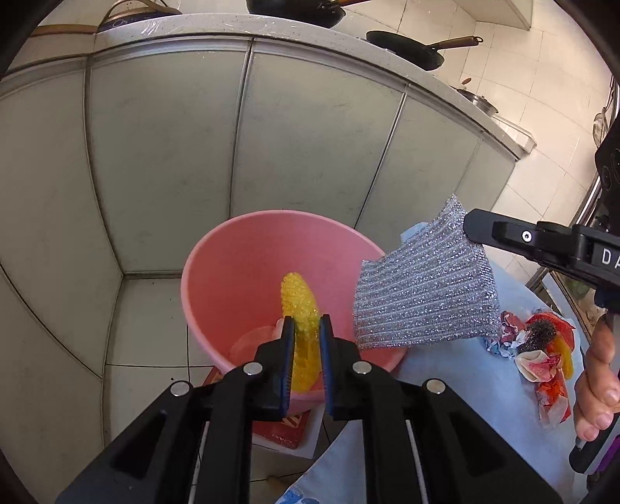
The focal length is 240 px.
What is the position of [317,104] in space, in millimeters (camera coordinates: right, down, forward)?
(21, -363, 458)

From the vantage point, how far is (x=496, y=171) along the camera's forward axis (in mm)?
739

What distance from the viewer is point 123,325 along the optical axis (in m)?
0.554

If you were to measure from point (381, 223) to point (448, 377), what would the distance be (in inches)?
26.45

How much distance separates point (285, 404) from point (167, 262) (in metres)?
0.734

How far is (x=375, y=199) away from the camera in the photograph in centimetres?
70.8

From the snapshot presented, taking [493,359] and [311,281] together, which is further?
[311,281]

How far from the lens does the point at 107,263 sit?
513 mm

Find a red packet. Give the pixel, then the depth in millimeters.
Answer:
(279, 430), 301 millimeters

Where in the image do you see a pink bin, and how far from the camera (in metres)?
(236, 271), 0.293 metres

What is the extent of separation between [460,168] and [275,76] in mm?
698

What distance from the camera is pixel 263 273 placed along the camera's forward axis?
0.332 m

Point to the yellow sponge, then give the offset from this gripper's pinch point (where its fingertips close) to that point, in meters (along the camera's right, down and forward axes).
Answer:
(300,299), offset (-0.004, -0.013, 0.012)

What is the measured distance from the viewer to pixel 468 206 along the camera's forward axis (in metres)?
0.858

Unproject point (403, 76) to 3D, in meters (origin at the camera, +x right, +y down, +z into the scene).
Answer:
(0.237, -0.465, 0.426)

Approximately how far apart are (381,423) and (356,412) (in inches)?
0.56

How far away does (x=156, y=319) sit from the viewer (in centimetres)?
61.0

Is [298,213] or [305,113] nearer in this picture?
[298,213]

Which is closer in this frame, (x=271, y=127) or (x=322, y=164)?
(x=271, y=127)

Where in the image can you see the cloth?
(422, 299)

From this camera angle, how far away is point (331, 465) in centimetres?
12.5
